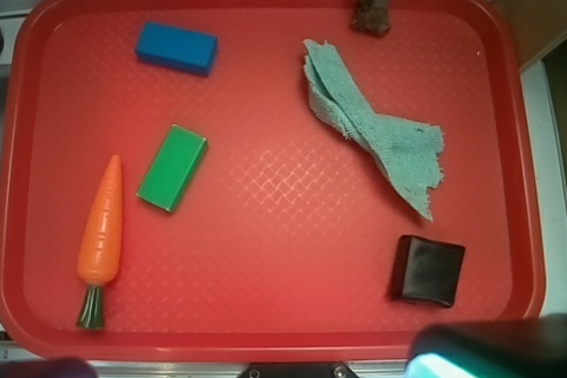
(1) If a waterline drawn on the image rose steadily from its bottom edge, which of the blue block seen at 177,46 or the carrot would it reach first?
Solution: the carrot
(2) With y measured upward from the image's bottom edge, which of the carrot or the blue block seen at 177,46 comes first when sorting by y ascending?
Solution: the carrot
